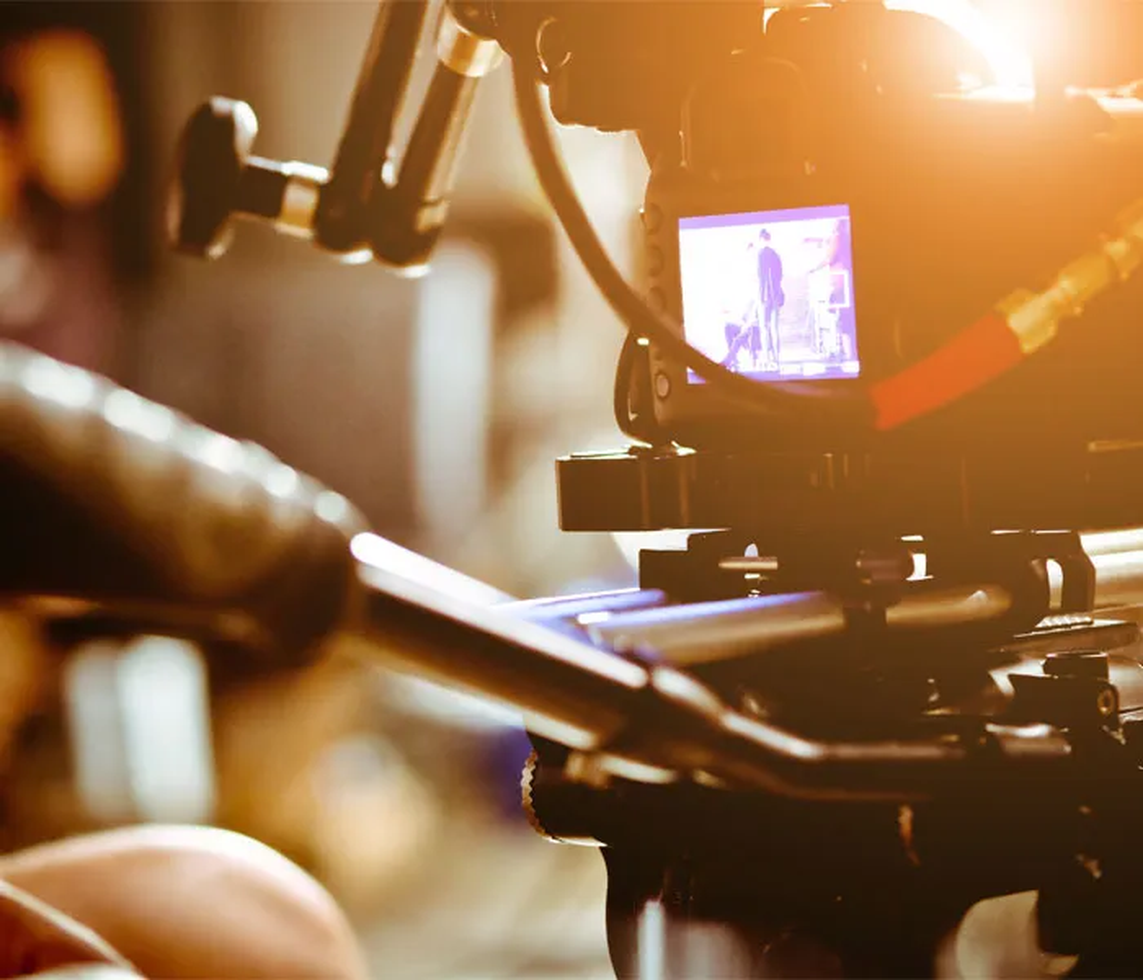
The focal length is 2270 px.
Question: What's the actual width across the camera monitor near (771, 293), in mm? Just the number.
Answer: 67

Question: Give me the depth of the camera monitor near (771, 293). (in mm) Just the number.
Answer: 692

Question: How far off is the red cable wrap near (947, 373) from whoever took this picture, in mm? Just the number.
Answer: 615

Question: What's the physical length of the red cable wrap near (947, 373), in mm? Just the number.
Answer: 44

Question: Determine whether the metal support rod near (668, 704) is narrower than 40 mm. Reply YES or NO.
Answer: YES

Question: In this image, is the red cable wrap near (947, 373) narrower than 30 mm? Reply YES or NO.
Answer: YES

